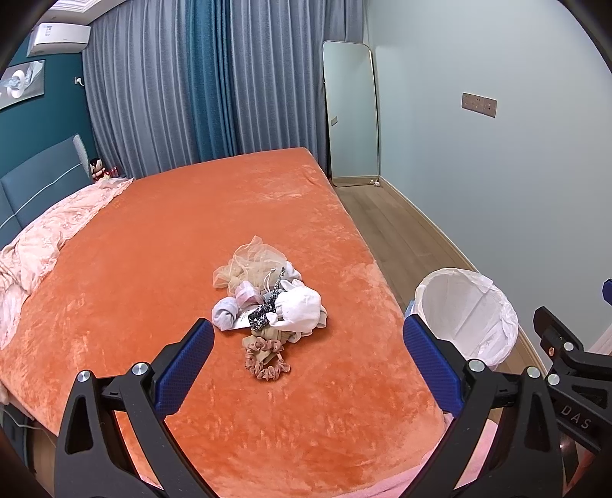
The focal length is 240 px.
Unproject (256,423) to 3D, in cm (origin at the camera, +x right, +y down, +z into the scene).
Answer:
(-7.6, 26.2, 27.6)

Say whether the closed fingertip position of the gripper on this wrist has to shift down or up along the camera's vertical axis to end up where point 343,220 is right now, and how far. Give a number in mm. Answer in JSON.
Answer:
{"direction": "up", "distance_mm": 126}

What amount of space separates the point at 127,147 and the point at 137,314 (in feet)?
6.876

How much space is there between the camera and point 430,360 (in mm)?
82

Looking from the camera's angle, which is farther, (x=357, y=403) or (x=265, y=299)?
(x=265, y=299)

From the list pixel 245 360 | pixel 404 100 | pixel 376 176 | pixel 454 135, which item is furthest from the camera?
pixel 376 176

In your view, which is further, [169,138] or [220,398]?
[169,138]

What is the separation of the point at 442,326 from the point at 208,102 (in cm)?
216.8

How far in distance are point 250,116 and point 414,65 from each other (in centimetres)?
139.3

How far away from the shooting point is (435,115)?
1154 millimetres

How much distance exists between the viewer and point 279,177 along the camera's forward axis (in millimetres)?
1084

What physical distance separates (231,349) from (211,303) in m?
0.135

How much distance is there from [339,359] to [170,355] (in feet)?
1.118

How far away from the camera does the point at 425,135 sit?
132.0cm

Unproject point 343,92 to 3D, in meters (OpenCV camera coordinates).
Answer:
(0.332, -1.425, 1.786)

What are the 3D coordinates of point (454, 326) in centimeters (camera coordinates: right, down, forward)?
(40.3, 21.2, 52.4)

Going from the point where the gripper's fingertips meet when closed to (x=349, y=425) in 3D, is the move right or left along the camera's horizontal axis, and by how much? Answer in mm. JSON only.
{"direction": "right", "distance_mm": 62}

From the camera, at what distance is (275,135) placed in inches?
75.40

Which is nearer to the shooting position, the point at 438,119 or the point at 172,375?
the point at 172,375

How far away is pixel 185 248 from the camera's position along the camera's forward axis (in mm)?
668

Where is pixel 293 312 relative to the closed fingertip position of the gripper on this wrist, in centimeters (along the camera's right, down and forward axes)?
(-2.2, 6.7, 24.0)

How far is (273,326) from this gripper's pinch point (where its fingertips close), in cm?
25.3

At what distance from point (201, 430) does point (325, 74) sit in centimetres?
233.8

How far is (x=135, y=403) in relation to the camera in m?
0.047

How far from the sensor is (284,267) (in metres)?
0.492

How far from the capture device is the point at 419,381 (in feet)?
1.025

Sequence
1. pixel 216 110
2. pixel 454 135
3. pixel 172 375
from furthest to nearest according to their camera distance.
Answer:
pixel 216 110
pixel 454 135
pixel 172 375
